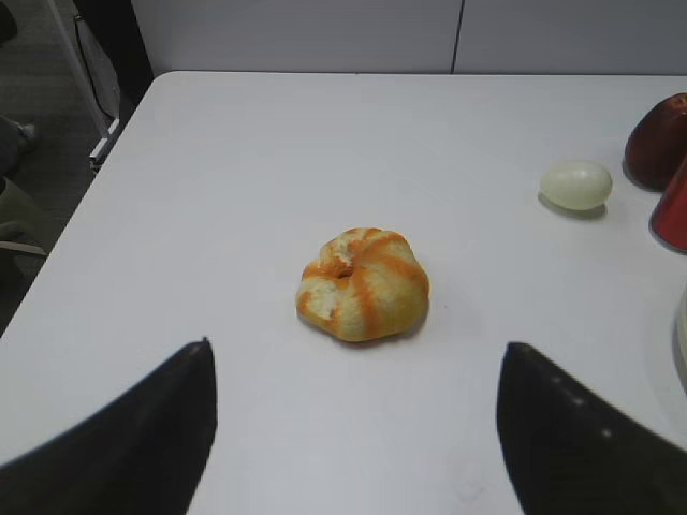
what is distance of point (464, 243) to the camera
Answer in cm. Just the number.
48.7
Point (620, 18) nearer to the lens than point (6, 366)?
no
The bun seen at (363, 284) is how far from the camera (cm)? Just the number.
40.1
